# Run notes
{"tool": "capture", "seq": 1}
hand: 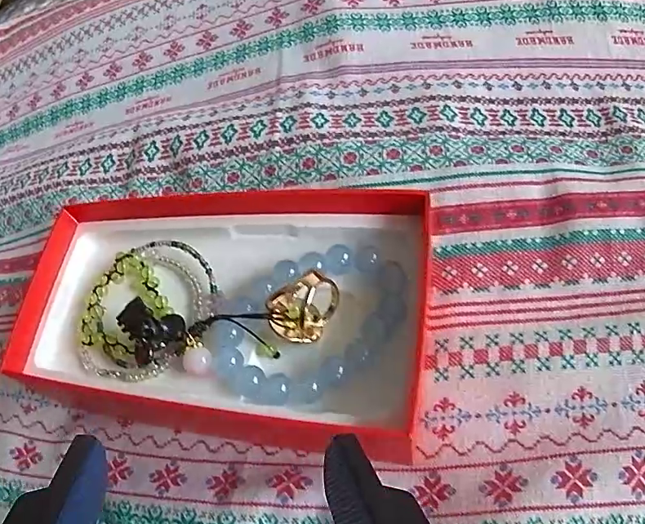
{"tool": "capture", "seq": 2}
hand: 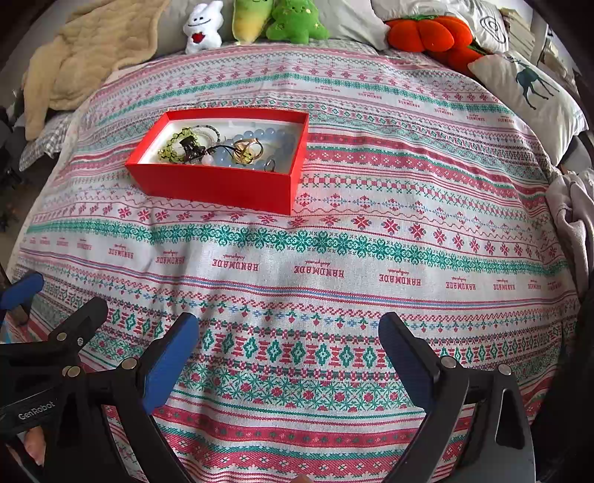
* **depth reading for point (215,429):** 4.7 inches
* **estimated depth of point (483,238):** 7.7 inches
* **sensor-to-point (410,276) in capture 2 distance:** 7.1 inches
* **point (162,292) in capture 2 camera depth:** 7.2 inches
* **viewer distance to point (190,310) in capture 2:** 6.9 inches
